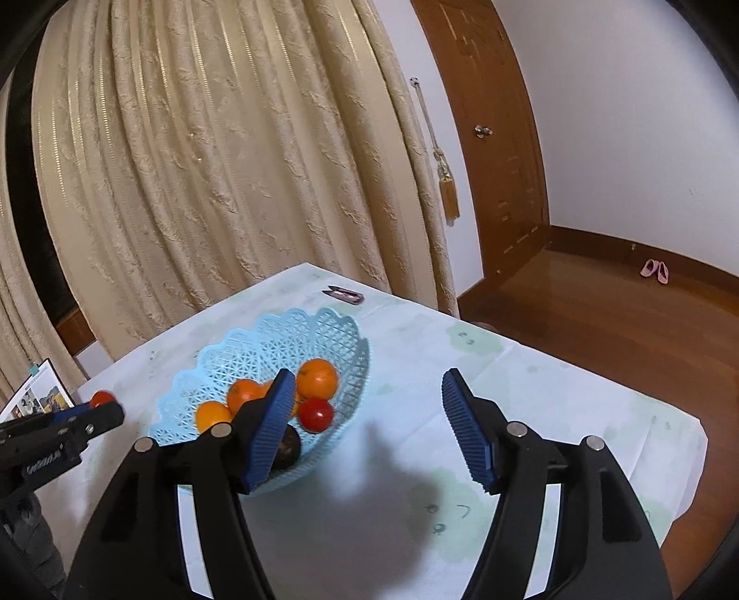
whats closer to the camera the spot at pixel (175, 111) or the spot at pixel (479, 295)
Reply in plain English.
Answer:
Between the spot at pixel (175, 111) and the spot at pixel (479, 295), the one more in the foreground is the spot at pixel (175, 111).
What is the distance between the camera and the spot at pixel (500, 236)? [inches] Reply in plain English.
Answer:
The estimated depth of the spot at pixel (500, 236) from the camera is 60.1 in.
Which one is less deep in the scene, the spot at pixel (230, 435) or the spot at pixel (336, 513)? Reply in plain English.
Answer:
The nearer to the camera, of the spot at pixel (230, 435) and the spot at pixel (336, 513), is the spot at pixel (230, 435).
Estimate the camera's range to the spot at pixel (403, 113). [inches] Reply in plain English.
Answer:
The spot at pixel (403, 113) sits 30.5 in from the camera.
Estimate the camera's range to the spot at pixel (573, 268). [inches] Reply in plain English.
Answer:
The estimated depth of the spot at pixel (573, 268) from the camera is 63.6 in.
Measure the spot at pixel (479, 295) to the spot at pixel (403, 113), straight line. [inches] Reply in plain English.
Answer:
The distance of the spot at pixel (479, 295) from the spot at pixel (403, 113) is about 42.8 in.
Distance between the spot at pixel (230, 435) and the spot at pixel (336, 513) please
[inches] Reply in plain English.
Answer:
The Euclidean distance from the spot at pixel (230, 435) to the spot at pixel (336, 513) measures 4.9 in.
